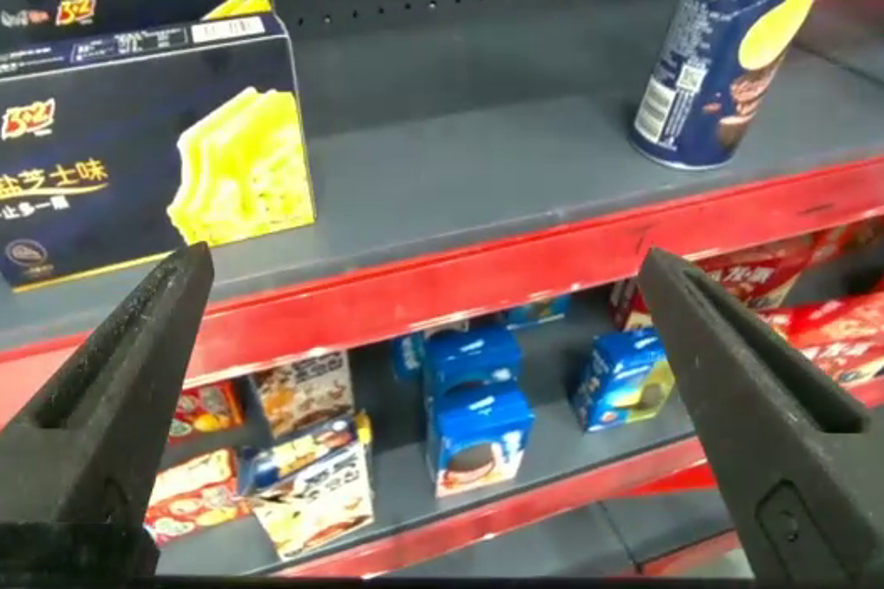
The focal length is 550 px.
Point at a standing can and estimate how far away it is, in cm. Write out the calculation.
Location: (719, 71)
Edge pixels: (667, 36), (767, 89)
Span in pixels = sqrt((767 - 667)**2 + (89 - 36)**2) = 113 px
Physical span ~ 6.3 cm
Depth = focal length * physical span / span in pixels = 550 * 6.3 / 113 = 30.7 cm
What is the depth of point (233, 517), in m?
0.57
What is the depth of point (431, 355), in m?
0.58
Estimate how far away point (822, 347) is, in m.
0.61
